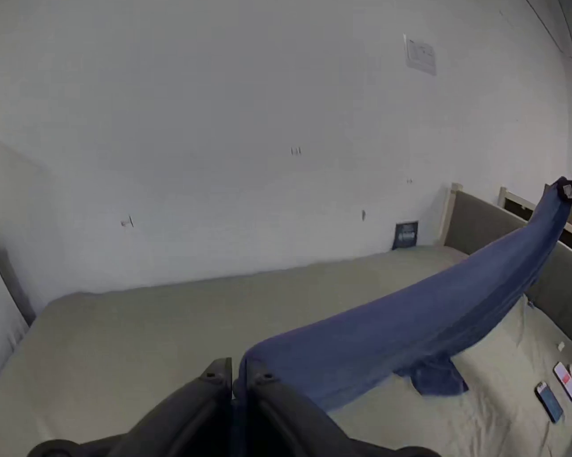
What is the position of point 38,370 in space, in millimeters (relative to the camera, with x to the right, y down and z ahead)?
(-689, 395, 384)

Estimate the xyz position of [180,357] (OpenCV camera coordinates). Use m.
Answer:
(-0.269, 0.338, 0.556)

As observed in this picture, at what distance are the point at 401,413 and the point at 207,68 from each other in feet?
3.623

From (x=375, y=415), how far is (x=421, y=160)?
1.137 meters

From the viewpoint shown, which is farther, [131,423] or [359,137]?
[359,137]

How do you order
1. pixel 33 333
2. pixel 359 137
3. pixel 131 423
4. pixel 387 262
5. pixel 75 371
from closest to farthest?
pixel 131 423
pixel 75 371
pixel 33 333
pixel 359 137
pixel 387 262

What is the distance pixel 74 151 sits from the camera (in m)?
0.628

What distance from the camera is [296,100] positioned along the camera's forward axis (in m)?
0.847

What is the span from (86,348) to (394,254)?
4.380 ft

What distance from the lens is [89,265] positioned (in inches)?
30.48

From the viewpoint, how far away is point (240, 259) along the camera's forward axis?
3.261ft

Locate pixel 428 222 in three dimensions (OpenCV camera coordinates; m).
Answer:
(0.810, -0.054, 1.307)

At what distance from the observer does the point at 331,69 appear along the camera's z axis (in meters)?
0.846

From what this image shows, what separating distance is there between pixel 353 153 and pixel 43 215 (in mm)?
1255

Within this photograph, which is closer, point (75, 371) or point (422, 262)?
point (75, 371)

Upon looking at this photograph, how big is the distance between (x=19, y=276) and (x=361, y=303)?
1432 mm

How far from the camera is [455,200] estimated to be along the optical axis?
47.71 inches

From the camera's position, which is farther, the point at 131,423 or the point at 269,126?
the point at 269,126

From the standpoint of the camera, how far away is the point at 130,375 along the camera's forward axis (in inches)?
18.53

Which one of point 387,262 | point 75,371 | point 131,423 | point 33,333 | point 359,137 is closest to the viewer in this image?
point 131,423

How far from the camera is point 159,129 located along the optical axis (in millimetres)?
724

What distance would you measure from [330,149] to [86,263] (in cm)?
106.8

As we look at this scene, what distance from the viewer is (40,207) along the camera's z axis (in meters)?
0.628
